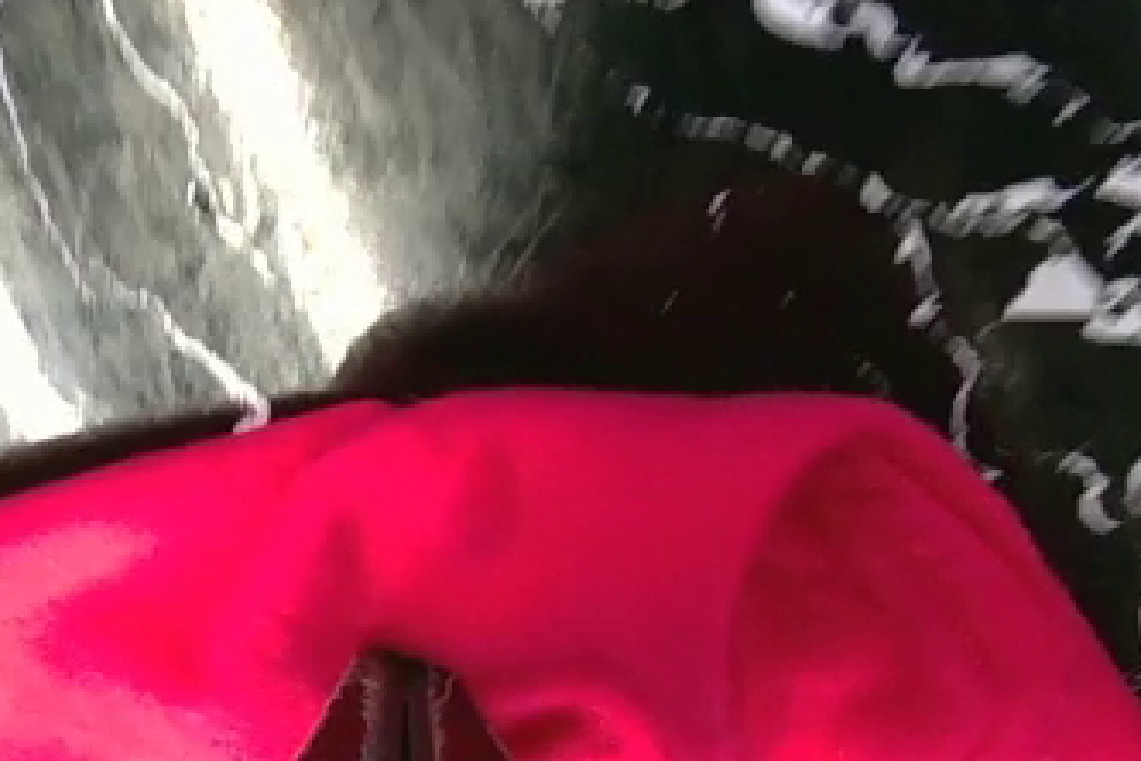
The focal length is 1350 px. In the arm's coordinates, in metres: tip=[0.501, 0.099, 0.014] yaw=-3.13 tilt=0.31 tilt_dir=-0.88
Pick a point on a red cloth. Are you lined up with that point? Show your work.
Red cloth: pixel (752, 629)
Where the gripper would land: (410, 661)
Offset right in the picture ~ 0.035 m
Offset up in the picture ~ 0.019 m
Picture right, in the arm's axes = (cos(yaw), sin(yaw)) = (cos(-3.13), sin(-3.13)) = (-1.000, -0.012)
Picture up, in the arm's axes = (-sin(yaw), cos(yaw)) = (0.012, -1.000)
Move = offset right * picture right + offset up * picture up = 0.035 * (-1.000, -0.012) + 0.019 * (0.012, -1.000) = (-0.035, -0.019) m
Goal = tip + move = (0.501, 0.099) + (-0.035, -0.019) = (0.466, 0.080) m
Distance to move = sqrt((-0.035)**2 + (-0.019)**2) = 0.040 m
Lined up (within 0.02 m)? 0.040 >= 0.02, so no
